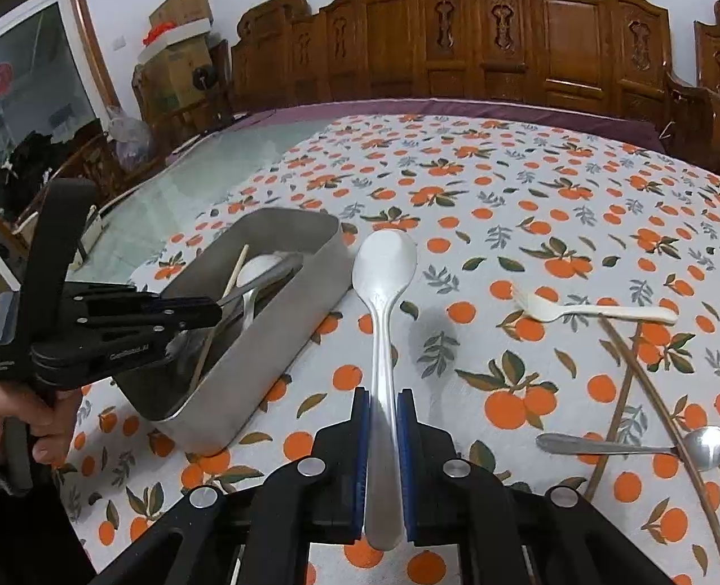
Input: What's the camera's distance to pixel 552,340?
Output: It's roughly 21.0 cm from the lens.
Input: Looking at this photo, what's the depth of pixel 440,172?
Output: 41.5 cm from the camera.
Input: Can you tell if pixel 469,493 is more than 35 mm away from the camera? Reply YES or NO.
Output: YES
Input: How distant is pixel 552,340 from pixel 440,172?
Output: approx 27.7 cm
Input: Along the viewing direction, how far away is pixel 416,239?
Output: It's 32.0 cm away.
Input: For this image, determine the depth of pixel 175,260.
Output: Somewhere near 41.6 cm.
